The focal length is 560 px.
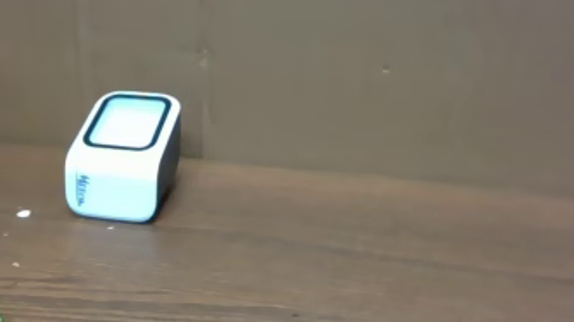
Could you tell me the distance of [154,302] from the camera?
1.308ft

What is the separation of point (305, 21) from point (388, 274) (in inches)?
10.82

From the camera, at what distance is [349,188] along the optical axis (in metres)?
0.602

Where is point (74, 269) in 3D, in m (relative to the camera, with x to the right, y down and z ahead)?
(-0.170, 0.087, 0.429)

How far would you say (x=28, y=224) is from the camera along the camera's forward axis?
486 millimetres

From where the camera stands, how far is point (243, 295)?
417 millimetres

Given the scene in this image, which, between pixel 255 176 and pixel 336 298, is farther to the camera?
pixel 255 176

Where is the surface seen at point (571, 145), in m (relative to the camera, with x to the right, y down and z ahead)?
(0.285, -0.015, 0.609)

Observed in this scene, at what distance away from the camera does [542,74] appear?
58.7 cm

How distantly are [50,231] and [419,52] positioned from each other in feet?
1.312

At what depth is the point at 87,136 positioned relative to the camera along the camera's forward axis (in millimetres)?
511

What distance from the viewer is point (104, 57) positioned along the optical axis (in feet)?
2.035

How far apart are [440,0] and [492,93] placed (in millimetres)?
108

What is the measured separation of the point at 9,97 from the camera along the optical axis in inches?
25.55

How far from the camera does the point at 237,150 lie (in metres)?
0.646

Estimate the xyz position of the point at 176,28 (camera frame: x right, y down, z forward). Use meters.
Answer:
(-0.120, -0.144, 0.602)

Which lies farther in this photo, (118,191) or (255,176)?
(255,176)

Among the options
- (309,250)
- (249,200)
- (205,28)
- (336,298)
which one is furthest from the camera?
(205,28)

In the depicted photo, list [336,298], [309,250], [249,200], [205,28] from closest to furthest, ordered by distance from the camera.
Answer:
[336,298], [309,250], [249,200], [205,28]

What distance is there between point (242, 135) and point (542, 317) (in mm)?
349

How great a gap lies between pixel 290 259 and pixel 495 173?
27.7 centimetres

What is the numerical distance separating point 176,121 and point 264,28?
0.140m

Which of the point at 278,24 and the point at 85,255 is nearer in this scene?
the point at 85,255
